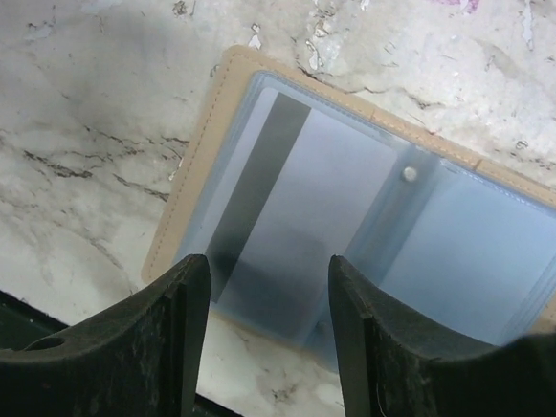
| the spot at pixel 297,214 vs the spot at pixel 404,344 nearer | The spot at pixel 404,344 |
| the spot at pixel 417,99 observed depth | 15 cm |
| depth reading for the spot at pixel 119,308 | 10 cm |
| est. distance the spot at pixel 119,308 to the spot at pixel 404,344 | 6 cm |
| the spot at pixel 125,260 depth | 18 cm |
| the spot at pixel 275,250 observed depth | 17 cm |
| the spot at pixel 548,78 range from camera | 15 cm |
